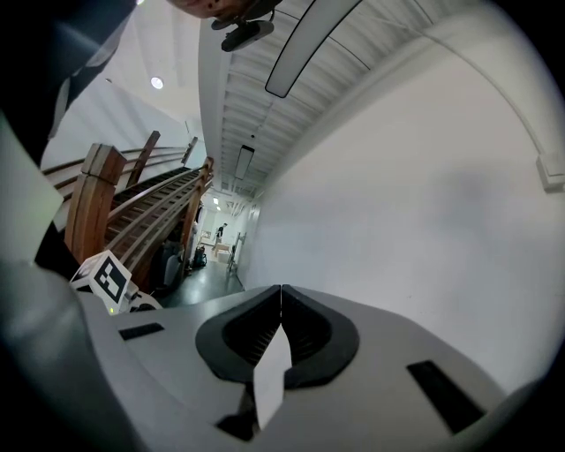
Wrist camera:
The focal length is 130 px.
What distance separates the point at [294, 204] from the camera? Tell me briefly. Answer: Roughly 1.29 m.
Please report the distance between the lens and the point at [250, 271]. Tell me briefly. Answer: About 2.18 m.
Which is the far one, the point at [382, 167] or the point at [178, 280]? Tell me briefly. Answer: The point at [178, 280] is further away.
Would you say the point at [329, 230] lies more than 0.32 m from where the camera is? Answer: yes
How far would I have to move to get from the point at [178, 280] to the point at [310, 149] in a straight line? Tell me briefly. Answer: 3.01 m
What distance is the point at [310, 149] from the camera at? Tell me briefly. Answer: 1.26 m, roughly.
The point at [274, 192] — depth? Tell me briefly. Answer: Roughly 2.05 m.
